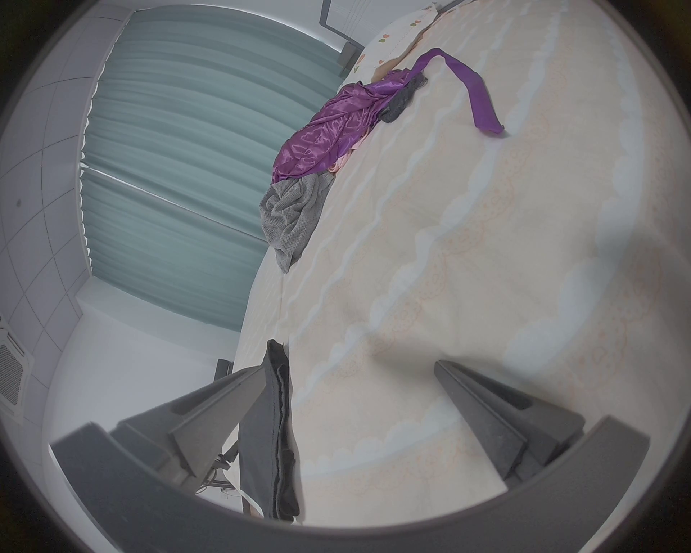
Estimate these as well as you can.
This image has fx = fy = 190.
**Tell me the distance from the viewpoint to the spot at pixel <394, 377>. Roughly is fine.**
9 cm from the camera.

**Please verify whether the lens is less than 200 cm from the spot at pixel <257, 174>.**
Yes

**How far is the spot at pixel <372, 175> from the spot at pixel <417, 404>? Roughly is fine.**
Around 23 cm.

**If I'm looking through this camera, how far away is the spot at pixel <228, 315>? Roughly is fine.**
Depth: 222 cm.

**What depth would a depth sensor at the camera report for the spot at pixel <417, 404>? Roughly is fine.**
8 cm from the camera.

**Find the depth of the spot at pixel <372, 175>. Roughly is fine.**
About 21 cm from the camera.

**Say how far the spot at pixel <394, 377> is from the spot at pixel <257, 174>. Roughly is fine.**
The distance is about 167 cm.

